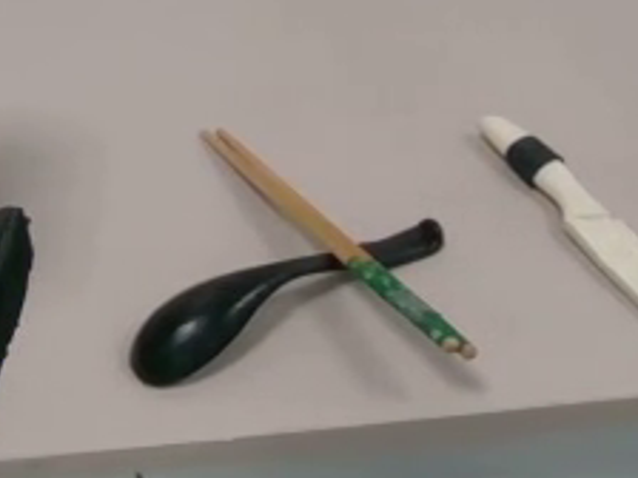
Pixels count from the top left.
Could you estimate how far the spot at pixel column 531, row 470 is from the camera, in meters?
0.426 m
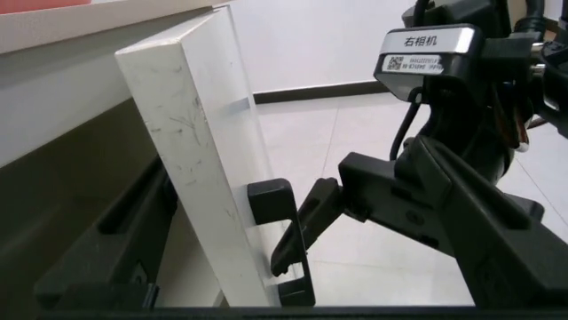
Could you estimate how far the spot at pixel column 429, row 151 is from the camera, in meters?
0.116 m
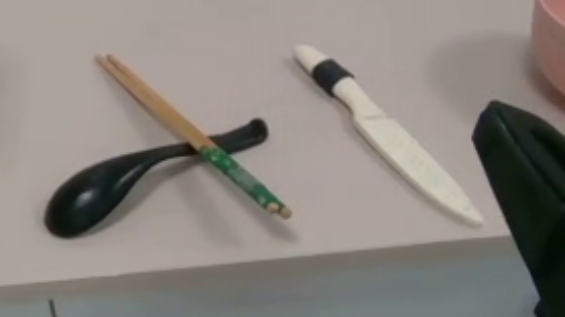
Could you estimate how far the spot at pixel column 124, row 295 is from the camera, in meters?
0.374 m
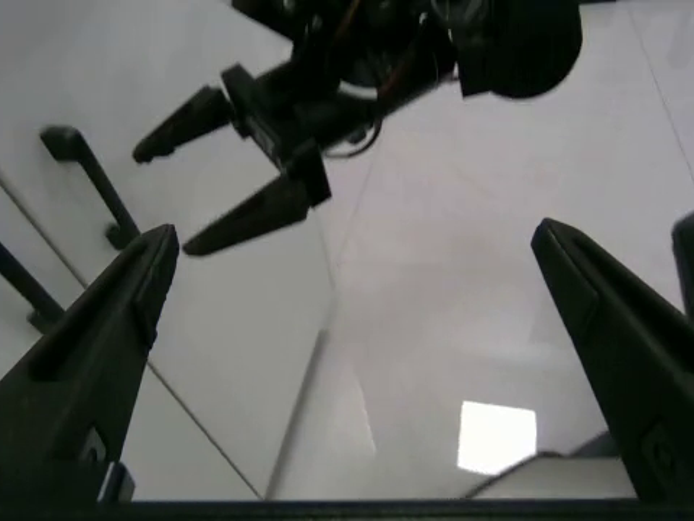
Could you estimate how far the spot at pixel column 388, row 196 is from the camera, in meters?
1.144 m
